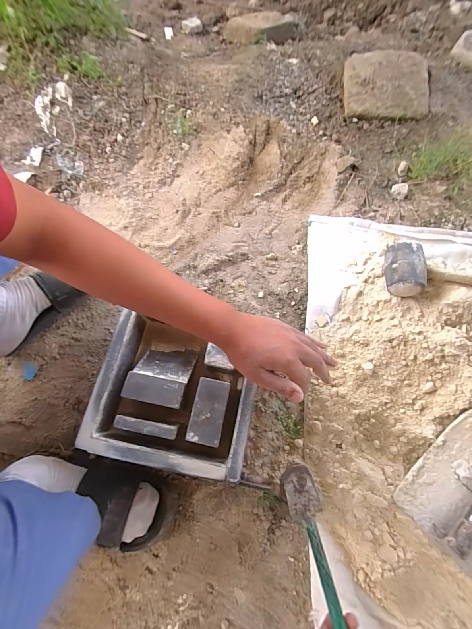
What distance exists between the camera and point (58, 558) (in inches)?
11.33

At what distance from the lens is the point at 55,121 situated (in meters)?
0.725

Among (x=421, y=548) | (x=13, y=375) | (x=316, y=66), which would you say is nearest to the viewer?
(x=421, y=548)

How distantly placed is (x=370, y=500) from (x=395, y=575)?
109 millimetres

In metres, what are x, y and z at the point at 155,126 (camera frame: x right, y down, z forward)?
(-0.215, -0.505, 0.752)

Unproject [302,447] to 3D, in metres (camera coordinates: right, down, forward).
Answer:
(0.122, 0.243, 0.509)

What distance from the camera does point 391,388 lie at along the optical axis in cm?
51.7

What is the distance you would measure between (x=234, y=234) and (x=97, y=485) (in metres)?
0.546

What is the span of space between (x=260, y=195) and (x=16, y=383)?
2.157 feet

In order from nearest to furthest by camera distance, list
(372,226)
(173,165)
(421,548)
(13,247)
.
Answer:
(13,247) < (421,548) < (372,226) < (173,165)

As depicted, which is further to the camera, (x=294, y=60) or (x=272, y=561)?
(x=294, y=60)

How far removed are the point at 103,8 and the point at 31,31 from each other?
0.668 ft

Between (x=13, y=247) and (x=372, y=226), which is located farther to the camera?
(x=372, y=226)

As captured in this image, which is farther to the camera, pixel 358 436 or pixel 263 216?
pixel 263 216

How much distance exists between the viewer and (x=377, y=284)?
0.582 m

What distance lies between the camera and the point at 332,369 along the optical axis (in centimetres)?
54.2

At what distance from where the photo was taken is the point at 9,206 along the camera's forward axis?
24.0 cm

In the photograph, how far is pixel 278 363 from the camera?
0.357 metres

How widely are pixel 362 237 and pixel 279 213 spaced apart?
19.9cm

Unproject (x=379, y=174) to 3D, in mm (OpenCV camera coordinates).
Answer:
(357, -347, 693)

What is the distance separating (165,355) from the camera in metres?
0.500

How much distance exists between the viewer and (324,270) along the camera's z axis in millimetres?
612

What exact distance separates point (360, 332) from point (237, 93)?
70.7 centimetres
